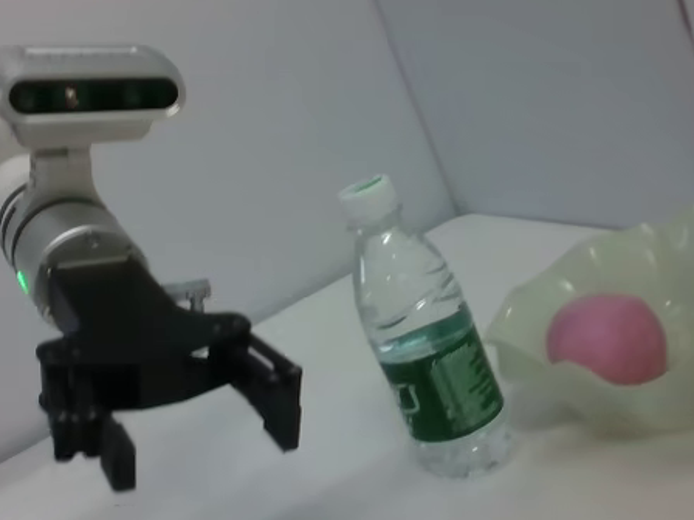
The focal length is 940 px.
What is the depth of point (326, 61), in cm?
95.1
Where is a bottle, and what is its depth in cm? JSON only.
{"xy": [414, 311], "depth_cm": 51.0}
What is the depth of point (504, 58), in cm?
81.2
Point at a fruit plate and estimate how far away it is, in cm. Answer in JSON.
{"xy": [690, 265], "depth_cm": 60.8}
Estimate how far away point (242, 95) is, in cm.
92.6
